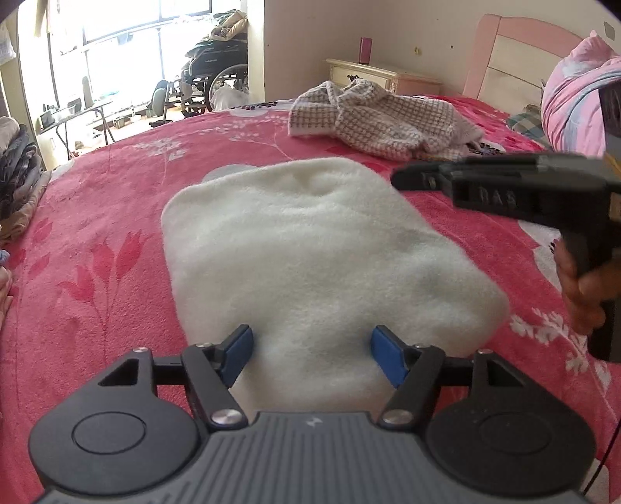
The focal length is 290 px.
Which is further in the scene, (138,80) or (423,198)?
(138,80)

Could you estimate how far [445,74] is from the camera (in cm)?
121.3

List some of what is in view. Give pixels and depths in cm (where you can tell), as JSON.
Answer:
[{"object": "pink quilt", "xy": [575, 100]}, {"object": "white fluffy garment", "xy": [310, 247], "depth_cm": 20.1}, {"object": "nightstand", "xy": [380, 76], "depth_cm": 115.5}, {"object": "wheelchair", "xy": [217, 74], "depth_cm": 166.7}, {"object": "crumpled checked garment", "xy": [372, 116], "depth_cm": 51.7}, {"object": "red flowered bed cover", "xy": [97, 232], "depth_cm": 32.4}]

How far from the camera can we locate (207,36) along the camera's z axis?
4.887 feet

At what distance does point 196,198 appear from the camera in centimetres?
28.6

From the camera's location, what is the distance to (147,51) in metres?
2.040

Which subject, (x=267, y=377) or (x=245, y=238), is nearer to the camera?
(x=267, y=377)

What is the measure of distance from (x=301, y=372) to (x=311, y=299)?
0.045 m

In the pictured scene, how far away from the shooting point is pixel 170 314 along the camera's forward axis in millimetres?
239

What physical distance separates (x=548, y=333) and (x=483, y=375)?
264mm

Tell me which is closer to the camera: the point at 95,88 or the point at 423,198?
the point at 423,198

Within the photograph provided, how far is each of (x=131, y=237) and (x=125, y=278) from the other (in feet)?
0.248

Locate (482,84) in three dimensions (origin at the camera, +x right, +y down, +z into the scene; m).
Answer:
(0.803, -0.859, 1.007)

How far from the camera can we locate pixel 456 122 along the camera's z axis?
0.557m

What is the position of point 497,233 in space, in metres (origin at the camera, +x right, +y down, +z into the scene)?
(0.260, -0.044, 0.349)

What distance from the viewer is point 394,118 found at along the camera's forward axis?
0.531 meters

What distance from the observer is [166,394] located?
0.584 feet

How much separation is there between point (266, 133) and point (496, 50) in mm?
1211
